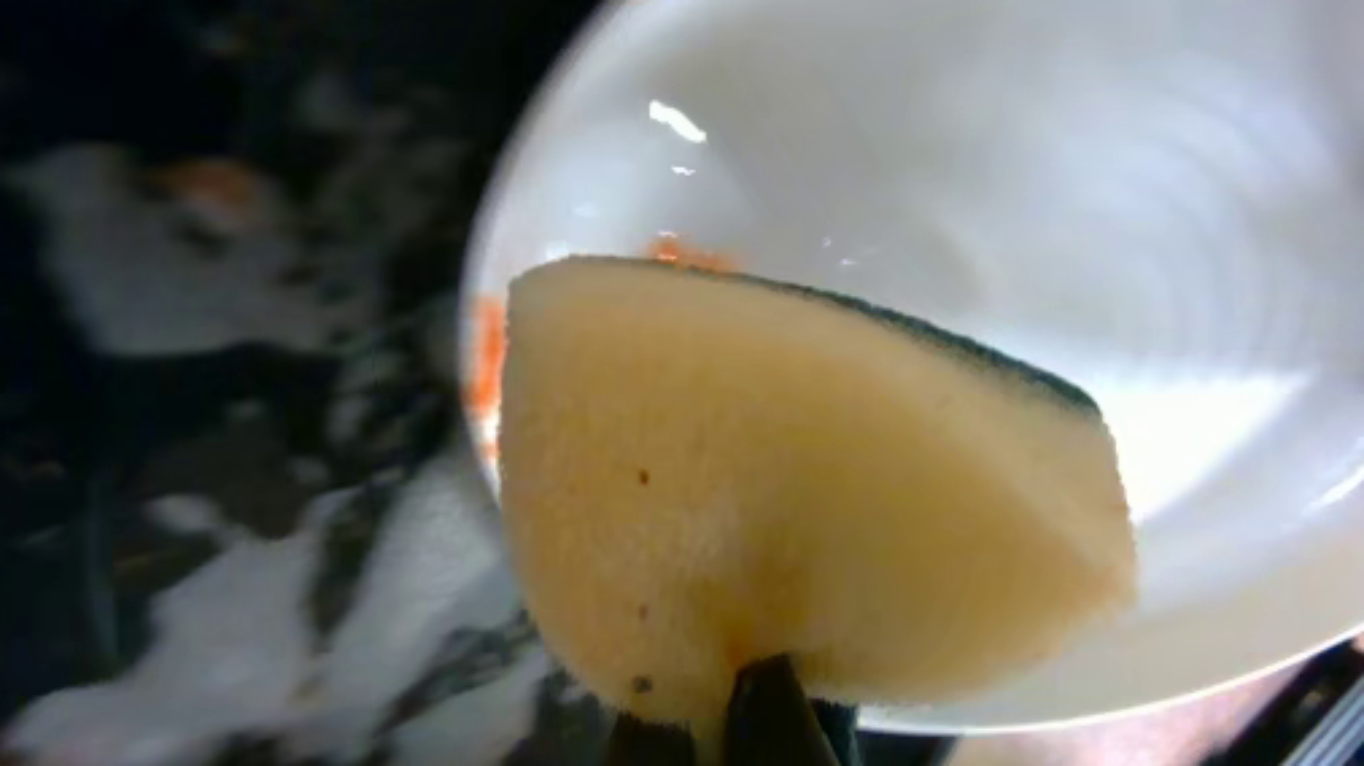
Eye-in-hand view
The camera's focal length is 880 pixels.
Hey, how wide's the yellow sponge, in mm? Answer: About 36 mm, judging by the image.
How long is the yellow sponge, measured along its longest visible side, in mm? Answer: About 57 mm, I think.
